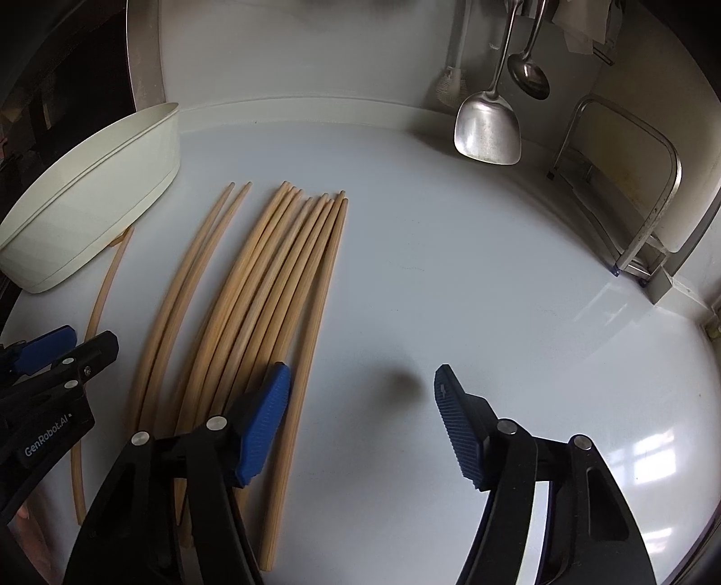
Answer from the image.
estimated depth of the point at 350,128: 12.9 inches
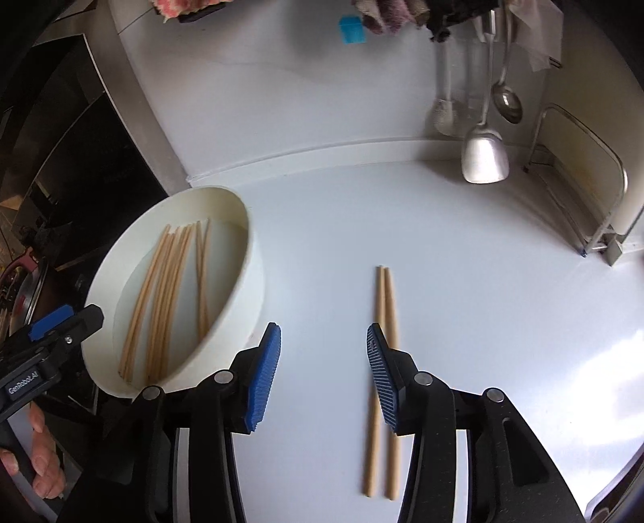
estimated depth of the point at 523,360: 7.0 inches
